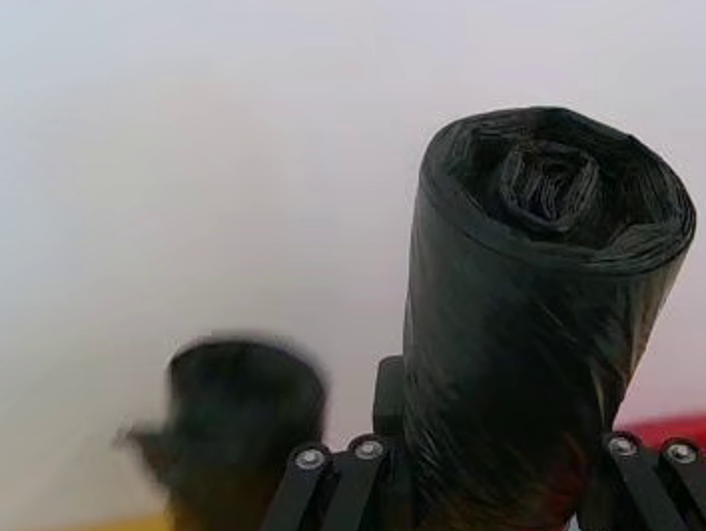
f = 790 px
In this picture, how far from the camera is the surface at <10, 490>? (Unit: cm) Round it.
28 cm.

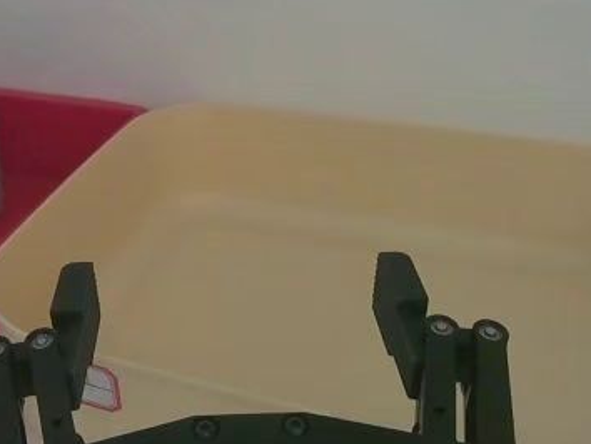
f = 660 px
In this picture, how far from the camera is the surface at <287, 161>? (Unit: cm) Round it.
45 cm.

